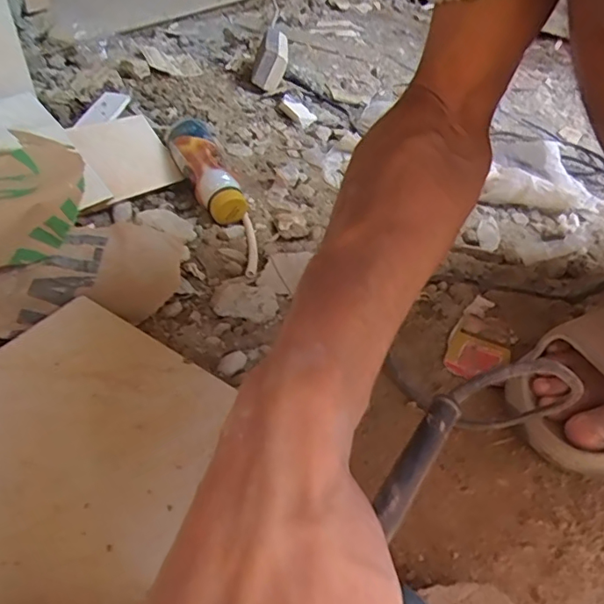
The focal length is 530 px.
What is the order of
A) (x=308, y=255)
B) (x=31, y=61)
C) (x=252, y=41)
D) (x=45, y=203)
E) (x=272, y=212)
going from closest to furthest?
(x=45, y=203)
(x=308, y=255)
(x=272, y=212)
(x=31, y=61)
(x=252, y=41)

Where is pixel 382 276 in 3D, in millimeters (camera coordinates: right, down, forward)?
(34, -11, 224)

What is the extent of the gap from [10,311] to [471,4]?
0.380 meters

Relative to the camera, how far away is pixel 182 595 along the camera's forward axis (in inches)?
5.07

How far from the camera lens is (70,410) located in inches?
13.87

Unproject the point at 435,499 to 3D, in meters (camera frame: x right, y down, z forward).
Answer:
(0.090, 0.133, 0.354)

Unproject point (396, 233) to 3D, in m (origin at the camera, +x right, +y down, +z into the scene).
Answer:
(0.044, -0.032, 0.247)

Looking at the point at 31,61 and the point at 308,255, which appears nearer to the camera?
the point at 308,255

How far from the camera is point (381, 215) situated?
24.8 cm

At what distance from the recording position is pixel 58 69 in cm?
84.1

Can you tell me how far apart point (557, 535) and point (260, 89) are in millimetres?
787

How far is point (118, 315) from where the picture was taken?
42.5 cm

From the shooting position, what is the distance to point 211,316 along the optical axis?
1.553ft

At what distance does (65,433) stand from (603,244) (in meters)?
0.627

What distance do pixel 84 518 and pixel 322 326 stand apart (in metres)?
0.214

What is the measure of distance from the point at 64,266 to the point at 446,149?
1.083 feet

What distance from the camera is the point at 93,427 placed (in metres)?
0.346

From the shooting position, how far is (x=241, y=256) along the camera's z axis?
53.8cm

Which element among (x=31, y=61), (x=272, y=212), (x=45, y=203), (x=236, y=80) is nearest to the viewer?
(x=45, y=203)

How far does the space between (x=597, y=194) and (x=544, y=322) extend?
30.9 centimetres

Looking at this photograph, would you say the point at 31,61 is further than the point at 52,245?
Yes

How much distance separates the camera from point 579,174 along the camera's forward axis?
30.62 inches

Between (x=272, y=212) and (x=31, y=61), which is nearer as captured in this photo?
(x=272, y=212)
